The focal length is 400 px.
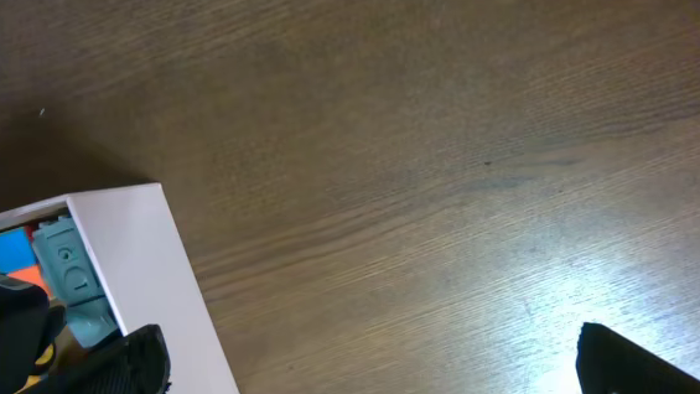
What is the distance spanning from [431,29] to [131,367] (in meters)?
0.292

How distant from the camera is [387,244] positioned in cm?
31.5

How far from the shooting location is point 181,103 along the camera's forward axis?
0.994 ft

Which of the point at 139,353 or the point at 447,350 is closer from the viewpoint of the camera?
the point at 139,353

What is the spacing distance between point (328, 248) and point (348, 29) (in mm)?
167

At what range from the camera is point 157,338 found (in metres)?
0.094

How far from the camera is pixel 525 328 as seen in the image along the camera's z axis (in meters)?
0.324

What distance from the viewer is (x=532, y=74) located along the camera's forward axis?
0.306 m

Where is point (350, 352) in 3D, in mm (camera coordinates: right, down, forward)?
(0, 125, 322)

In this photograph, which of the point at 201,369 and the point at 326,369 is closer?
the point at 201,369

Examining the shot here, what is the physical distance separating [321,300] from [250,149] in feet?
0.425

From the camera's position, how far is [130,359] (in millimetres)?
82

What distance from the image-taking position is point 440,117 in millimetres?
307

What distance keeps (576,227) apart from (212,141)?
294mm

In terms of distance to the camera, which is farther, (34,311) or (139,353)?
(34,311)

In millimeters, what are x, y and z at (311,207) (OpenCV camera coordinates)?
(-29, 8, 311)

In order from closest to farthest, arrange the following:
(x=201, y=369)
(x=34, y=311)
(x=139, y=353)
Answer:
(x=139, y=353)
(x=34, y=311)
(x=201, y=369)

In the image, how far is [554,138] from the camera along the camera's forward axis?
31.0 centimetres

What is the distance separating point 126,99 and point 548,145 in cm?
32.3

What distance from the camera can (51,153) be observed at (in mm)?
304

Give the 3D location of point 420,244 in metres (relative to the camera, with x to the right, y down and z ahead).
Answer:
(0.056, 0.038, 0.316)

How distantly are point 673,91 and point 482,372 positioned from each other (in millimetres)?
273

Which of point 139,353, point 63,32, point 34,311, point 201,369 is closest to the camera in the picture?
point 139,353
